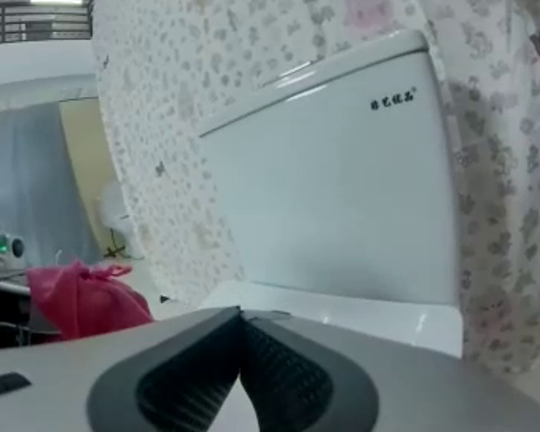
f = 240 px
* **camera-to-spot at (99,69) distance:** 101.0cm
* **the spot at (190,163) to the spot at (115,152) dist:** 72.1cm
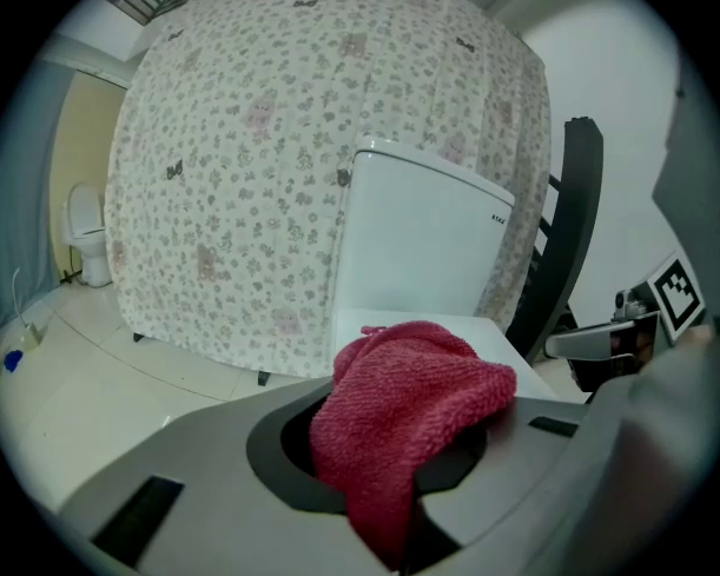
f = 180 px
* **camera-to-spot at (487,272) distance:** 35.6cm
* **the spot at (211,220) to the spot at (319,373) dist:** 68.0cm
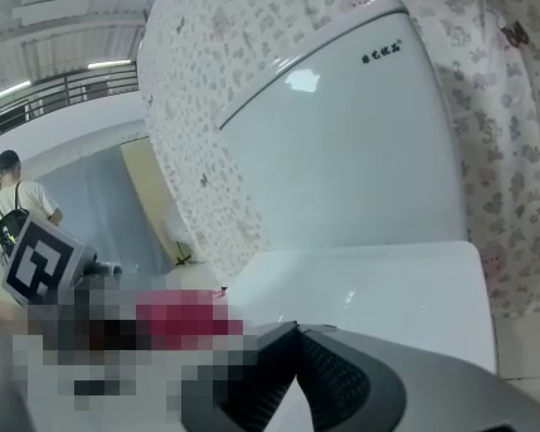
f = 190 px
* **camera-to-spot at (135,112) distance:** 281.9cm
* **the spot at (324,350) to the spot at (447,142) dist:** 23.7cm
